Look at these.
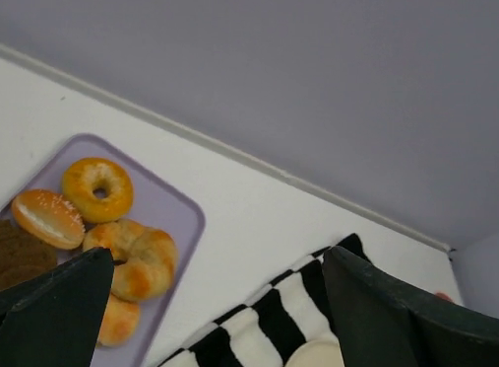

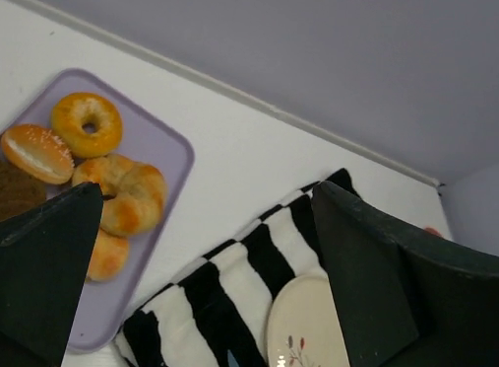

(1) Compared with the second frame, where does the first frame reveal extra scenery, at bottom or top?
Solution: Top.
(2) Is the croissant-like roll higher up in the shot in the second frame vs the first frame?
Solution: Yes.
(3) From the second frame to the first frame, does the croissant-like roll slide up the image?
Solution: No.
